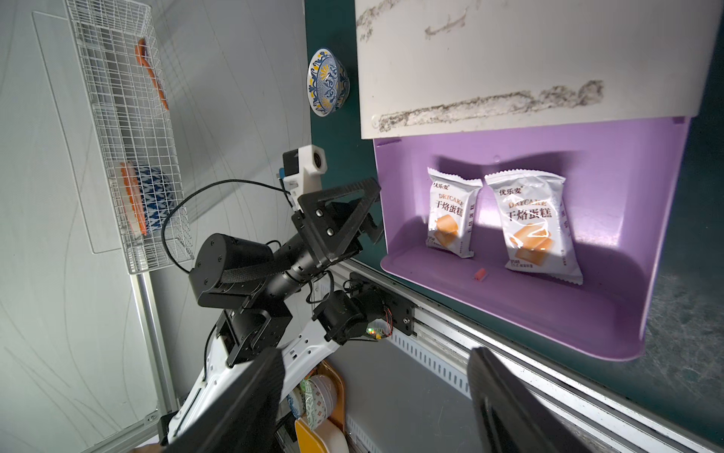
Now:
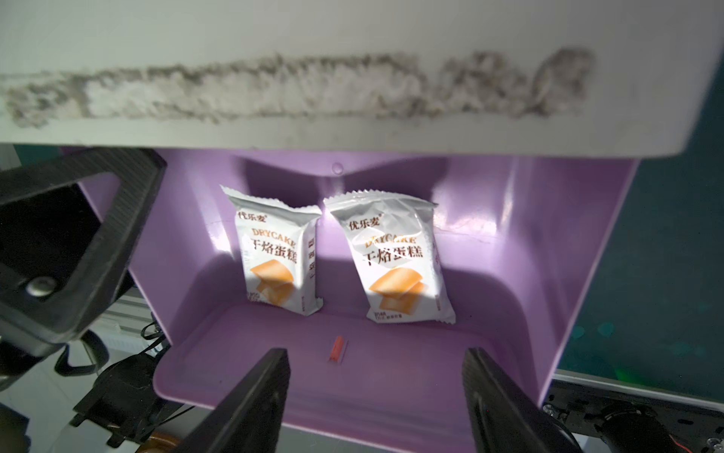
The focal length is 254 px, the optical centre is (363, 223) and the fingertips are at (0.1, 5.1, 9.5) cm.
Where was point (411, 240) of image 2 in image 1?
[543, 203]
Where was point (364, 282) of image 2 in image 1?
[506, 239]
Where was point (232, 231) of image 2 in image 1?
[426, 200]
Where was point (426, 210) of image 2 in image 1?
[556, 182]
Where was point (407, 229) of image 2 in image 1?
[540, 196]
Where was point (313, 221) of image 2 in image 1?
[476, 190]
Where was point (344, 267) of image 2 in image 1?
[493, 233]
